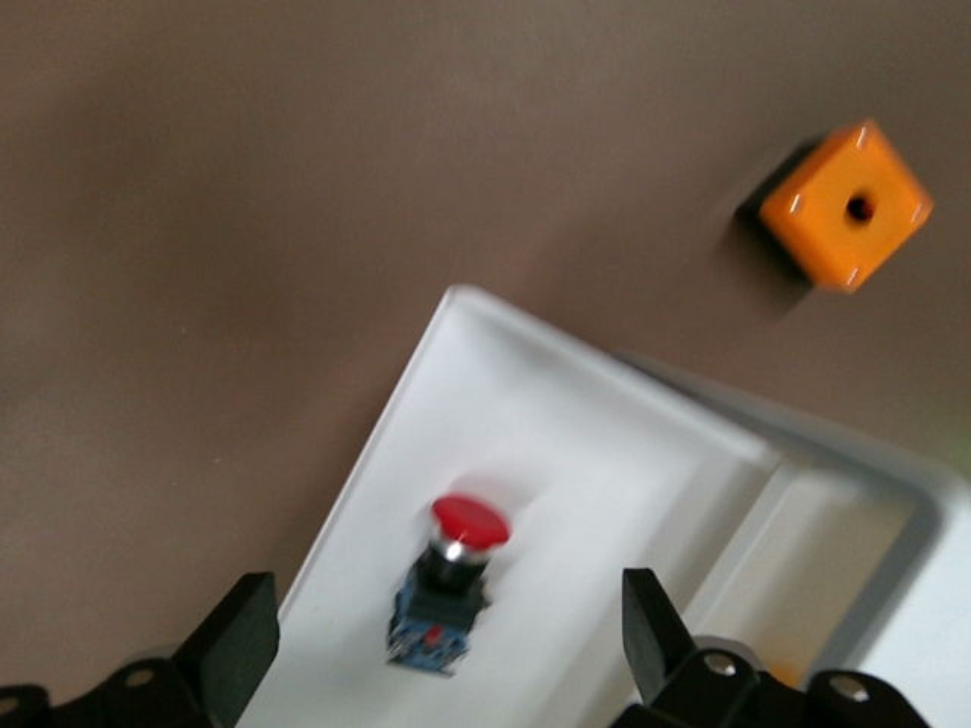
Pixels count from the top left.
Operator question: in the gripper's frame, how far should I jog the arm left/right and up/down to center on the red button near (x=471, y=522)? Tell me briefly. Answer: Go 0.1 in right and 0.9 in down.
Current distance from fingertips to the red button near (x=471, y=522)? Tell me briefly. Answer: roughly 4.1 in
